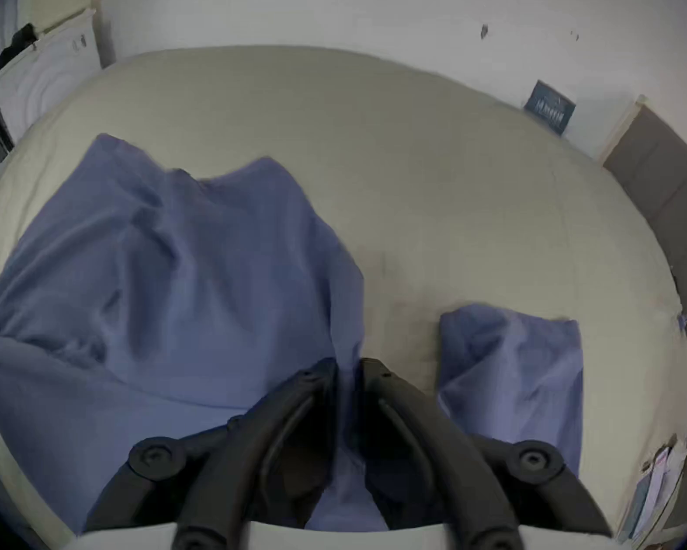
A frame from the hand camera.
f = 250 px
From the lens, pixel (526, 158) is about 31 centimetres away.
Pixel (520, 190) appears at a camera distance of 25 centimetres.
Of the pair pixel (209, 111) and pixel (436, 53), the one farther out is pixel (436, 53).
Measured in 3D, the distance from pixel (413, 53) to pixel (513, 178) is 56 centimetres.
